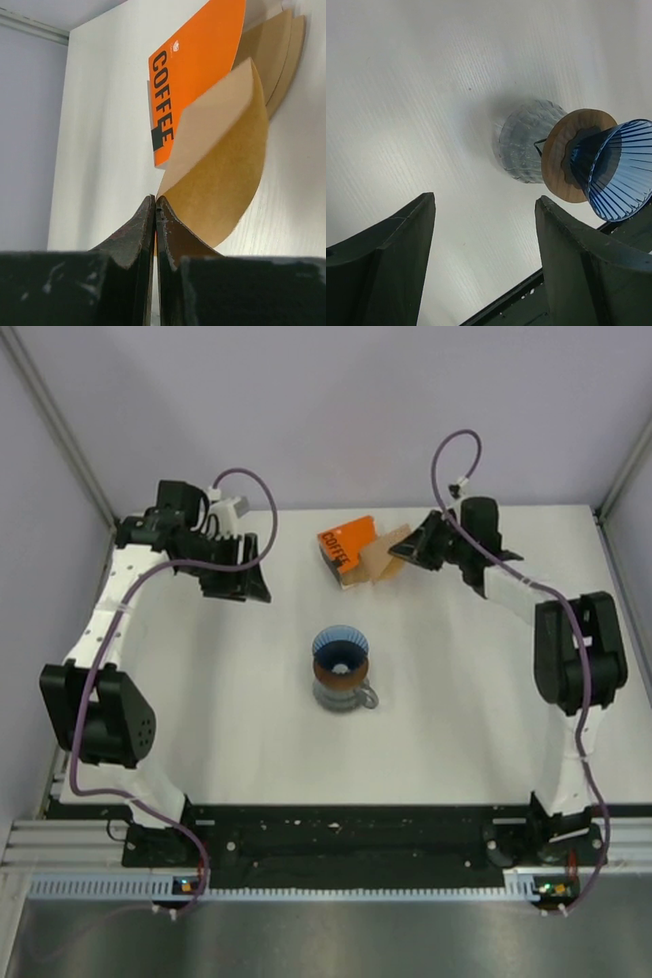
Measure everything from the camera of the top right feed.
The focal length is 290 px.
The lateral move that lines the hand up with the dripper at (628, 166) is 148 mm to the right.
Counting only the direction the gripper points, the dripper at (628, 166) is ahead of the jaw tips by 108 mm.
